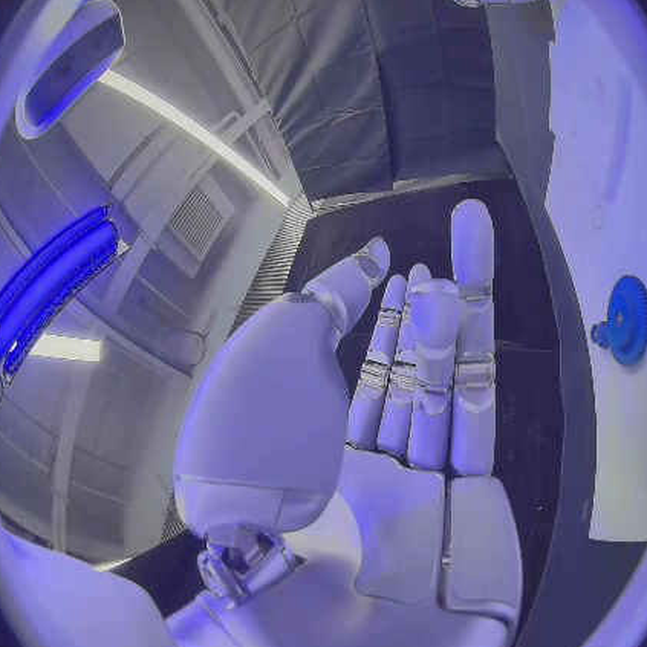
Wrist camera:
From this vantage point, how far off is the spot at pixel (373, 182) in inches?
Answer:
About 42.3 in.
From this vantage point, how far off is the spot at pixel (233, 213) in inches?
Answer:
About 72.7 in.
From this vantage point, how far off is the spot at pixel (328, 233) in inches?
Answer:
About 47.0 in.
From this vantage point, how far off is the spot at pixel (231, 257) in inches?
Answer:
About 71.5 in.
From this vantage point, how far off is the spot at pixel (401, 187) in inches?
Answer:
About 42.2 in.
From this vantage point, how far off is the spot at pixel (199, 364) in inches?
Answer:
About 55.8 in.
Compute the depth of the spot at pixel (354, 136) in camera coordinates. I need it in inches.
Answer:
I'd estimate 35.7 in.
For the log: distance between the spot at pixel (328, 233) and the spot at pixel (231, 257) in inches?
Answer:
Somewhere around 42.8 in.
